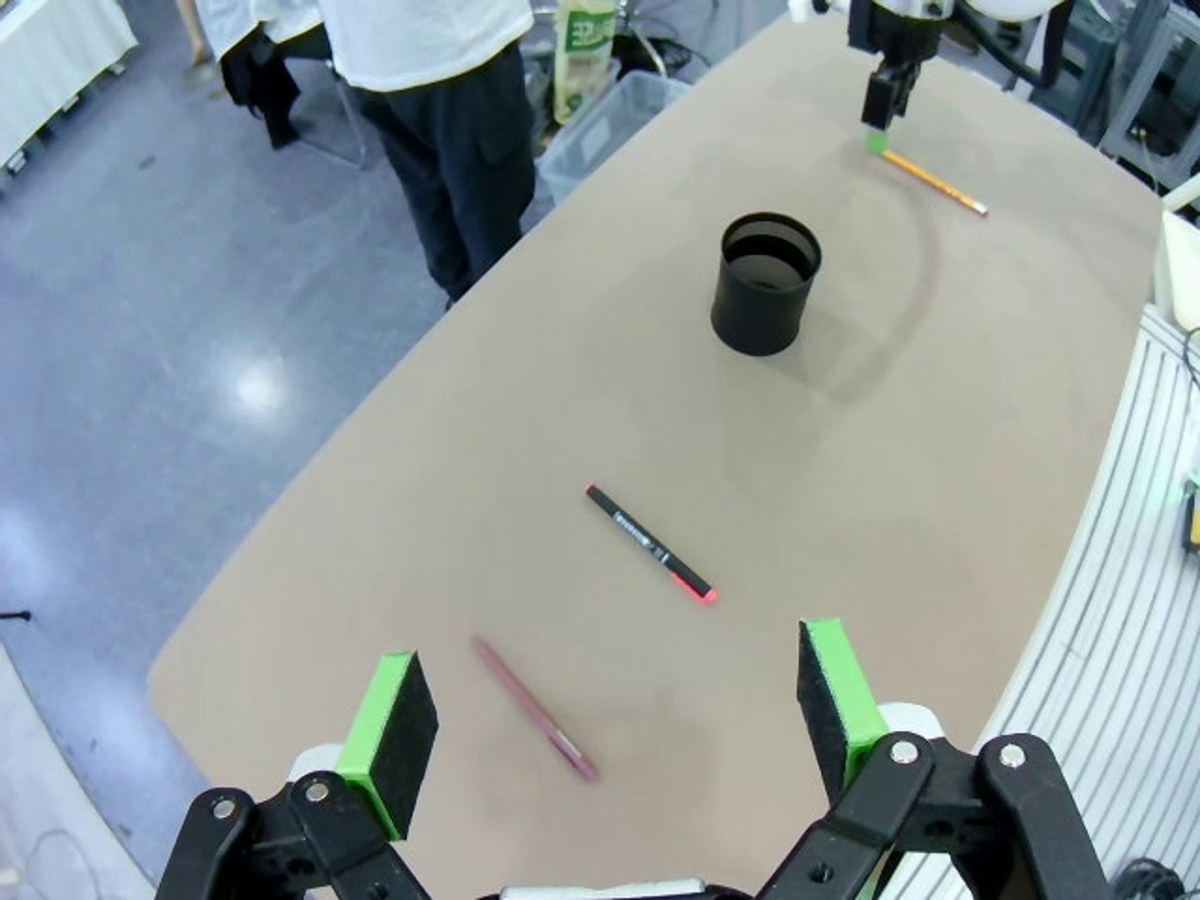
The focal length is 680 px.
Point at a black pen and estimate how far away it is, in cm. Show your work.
Location: (705, 595)
Endpoints: (587, 491), (713, 601)
Apparent size = sqrt((713 - 587)**2 + (601 - 491)**2) = 167 px
Physical size ~ 13.3 cm
Distance from the camera = focal length * physical size / apparent size = 680 * 13.3 / 167 = 54.2 cm
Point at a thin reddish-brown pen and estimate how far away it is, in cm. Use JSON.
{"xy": [535, 711], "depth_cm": 49.0}
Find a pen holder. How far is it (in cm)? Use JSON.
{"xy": [769, 252], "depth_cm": 55.7}
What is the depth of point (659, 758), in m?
0.475
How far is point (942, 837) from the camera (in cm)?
9.6
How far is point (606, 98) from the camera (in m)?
1.821
